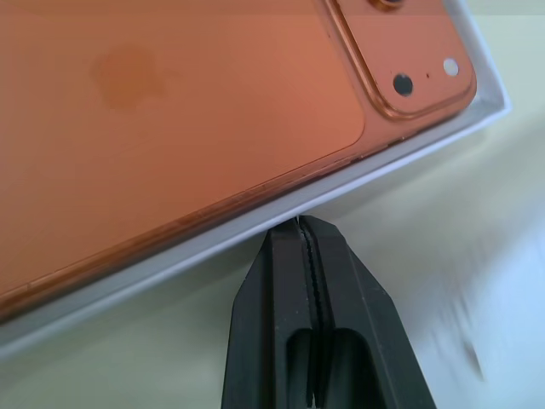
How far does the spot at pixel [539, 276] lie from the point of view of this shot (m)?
Roughly 0.116 m
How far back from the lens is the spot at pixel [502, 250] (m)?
Roughly 0.115 m
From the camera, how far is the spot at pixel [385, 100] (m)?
Roughly 0.095 m
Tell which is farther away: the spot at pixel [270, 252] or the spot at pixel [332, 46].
The spot at pixel [332, 46]
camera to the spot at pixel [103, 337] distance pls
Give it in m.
Roughly 0.083 m
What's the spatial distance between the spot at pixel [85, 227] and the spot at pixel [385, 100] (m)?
Roughly 0.083 m
